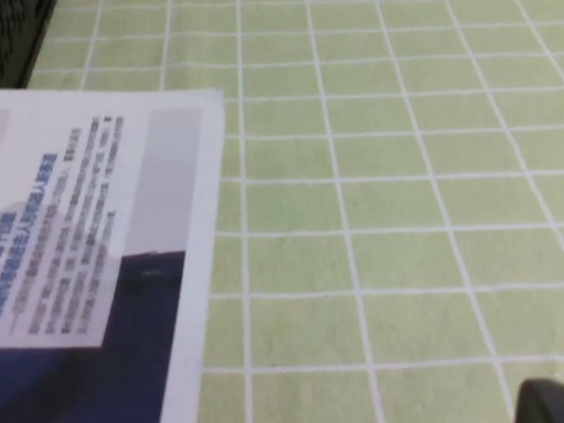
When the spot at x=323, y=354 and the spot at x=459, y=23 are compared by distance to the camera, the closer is the spot at x=323, y=354.
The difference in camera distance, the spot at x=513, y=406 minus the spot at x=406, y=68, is -0.18m.
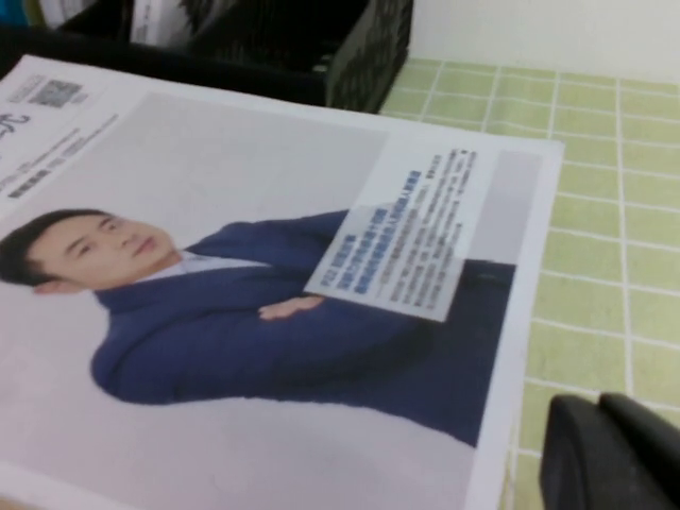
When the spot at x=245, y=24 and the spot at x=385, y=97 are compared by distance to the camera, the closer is the spot at x=245, y=24.
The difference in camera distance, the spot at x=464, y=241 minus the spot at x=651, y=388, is -0.06m.
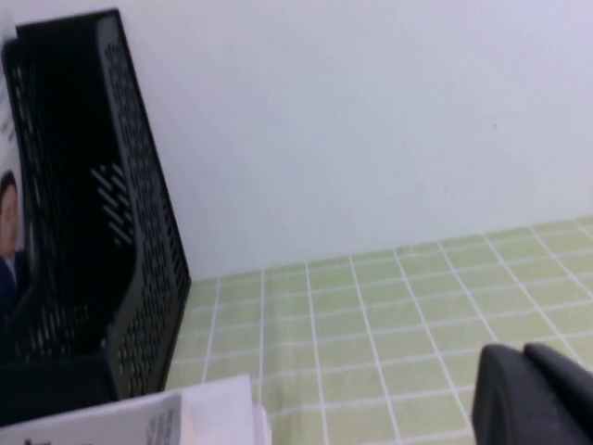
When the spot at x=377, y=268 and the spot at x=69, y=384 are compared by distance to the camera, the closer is the spot at x=69, y=384.
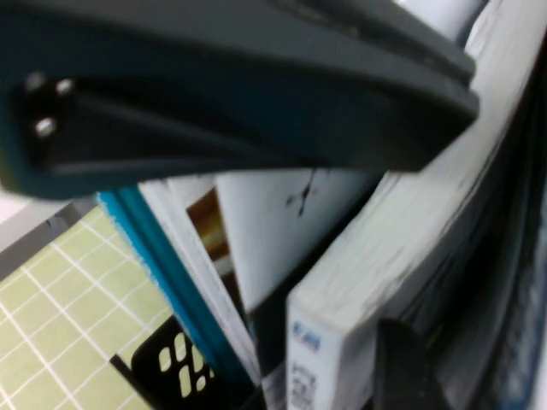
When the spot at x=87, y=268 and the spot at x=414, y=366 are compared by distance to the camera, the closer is the spot at x=414, y=366.
